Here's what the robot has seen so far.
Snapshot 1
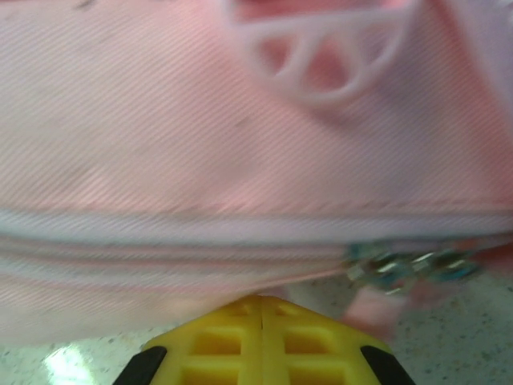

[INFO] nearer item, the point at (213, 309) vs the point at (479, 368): the point at (213, 309)
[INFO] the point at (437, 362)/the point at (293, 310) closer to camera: the point at (293, 310)
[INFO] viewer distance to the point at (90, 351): 17 centimetres
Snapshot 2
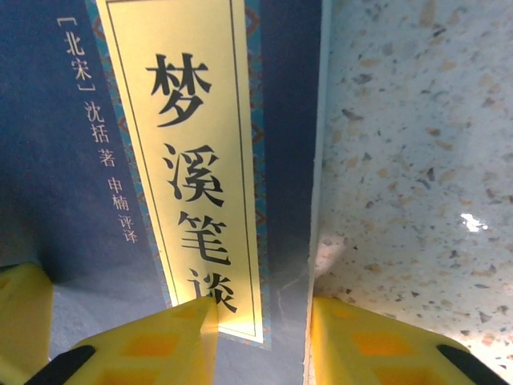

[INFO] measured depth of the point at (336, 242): 8 centimetres
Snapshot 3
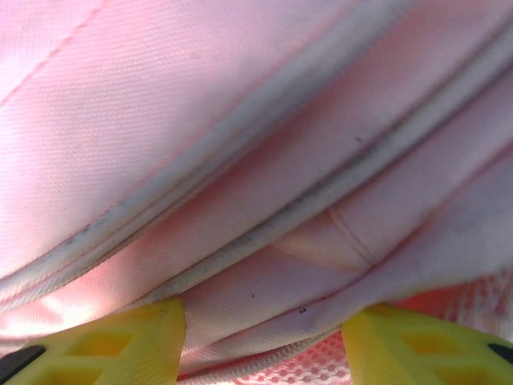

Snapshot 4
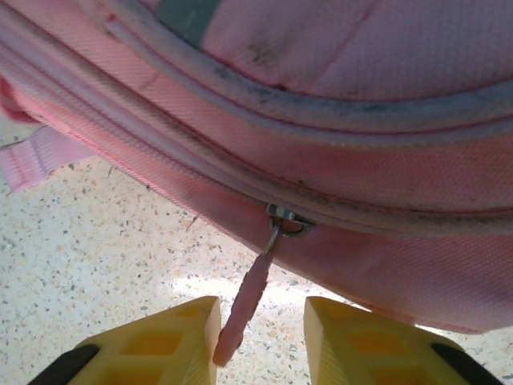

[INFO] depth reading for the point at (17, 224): 19 centimetres
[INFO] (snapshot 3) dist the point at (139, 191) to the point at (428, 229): 7 centimetres
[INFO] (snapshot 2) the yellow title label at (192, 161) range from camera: 7 centimetres
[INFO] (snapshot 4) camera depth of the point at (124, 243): 18 centimetres
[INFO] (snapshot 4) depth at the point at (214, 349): 8 centimetres
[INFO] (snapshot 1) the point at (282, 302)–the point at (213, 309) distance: 2 centimetres
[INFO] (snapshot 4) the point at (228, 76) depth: 7 centimetres
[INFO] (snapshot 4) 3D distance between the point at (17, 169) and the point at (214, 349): 18 centimetres
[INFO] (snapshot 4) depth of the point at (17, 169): 19 centimetres
